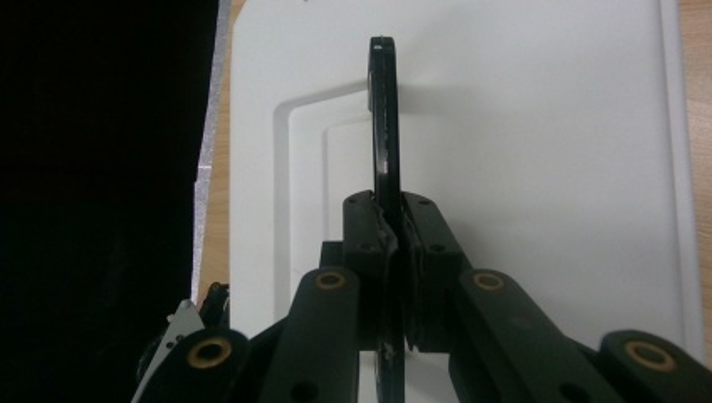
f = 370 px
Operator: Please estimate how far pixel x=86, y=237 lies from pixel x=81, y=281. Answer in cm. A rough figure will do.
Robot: 11 centimetres.
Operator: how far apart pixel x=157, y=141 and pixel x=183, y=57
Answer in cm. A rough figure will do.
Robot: 25 centimetres.
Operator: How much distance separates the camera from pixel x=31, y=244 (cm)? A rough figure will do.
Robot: 82 centimetres.
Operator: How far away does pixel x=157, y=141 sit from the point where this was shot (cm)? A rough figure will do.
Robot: 101 centimetres.
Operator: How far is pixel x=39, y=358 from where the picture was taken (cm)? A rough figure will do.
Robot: 86 centimetres.
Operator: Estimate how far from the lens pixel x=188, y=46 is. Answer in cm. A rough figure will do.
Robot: 104 centimetres.
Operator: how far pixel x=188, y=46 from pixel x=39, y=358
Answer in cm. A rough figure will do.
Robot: 88 centimetres.
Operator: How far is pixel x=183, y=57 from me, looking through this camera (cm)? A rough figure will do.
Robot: 104 centimetres.
